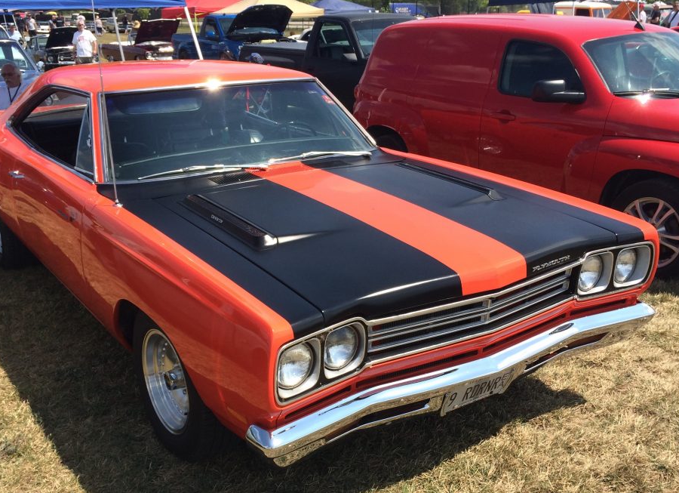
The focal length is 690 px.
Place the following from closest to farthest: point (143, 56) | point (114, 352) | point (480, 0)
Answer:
point (114, 352), point (143, 56), point (480, 0)

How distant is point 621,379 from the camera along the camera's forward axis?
12.4ft

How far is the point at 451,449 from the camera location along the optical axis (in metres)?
3.14

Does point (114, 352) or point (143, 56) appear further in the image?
point (143, 56)

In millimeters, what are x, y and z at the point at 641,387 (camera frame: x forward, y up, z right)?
(3684, -741, 1586)

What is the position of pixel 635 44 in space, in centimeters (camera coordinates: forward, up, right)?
(549, 158, 232)

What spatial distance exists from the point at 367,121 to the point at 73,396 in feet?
13.3

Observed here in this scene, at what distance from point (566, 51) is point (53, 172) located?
3822mm

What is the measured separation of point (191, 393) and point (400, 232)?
107 cm

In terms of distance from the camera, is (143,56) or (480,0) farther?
(480,0)

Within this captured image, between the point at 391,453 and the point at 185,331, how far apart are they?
1.16m

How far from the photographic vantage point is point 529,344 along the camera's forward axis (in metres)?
2.81

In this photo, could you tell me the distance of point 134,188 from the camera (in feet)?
10.8

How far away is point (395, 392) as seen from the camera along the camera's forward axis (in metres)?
2.47

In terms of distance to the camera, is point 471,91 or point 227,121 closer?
point 227,121

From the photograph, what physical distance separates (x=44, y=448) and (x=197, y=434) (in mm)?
842

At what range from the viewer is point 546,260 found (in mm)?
2793

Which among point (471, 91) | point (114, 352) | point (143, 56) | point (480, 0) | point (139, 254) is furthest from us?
point (480, 0)

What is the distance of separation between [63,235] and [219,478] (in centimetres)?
152

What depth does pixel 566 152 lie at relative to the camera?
17.3ft

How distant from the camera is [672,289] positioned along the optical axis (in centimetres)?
487

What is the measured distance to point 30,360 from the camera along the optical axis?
3929 mm

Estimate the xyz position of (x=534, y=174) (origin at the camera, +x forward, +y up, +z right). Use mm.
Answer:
(5520, 568, 1542)
